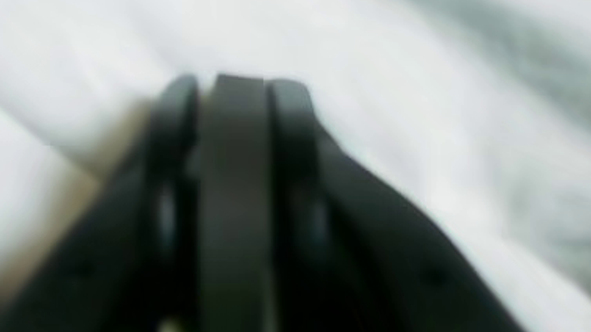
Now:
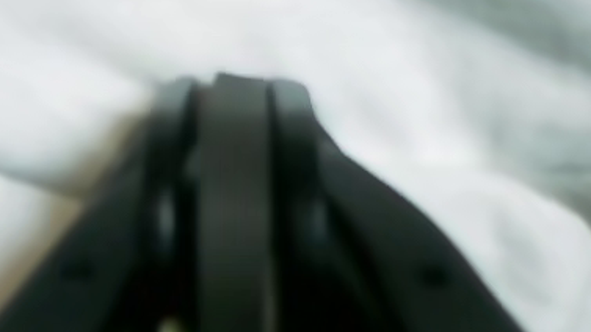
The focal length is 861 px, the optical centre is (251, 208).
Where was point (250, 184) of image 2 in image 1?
on the gripper
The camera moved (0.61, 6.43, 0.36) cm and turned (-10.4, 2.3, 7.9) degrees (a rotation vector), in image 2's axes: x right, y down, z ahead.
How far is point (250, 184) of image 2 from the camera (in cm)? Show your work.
Match in image 1: it moves with the camera, so can't triangulate
Depth by eye ≈ 9.3 cm
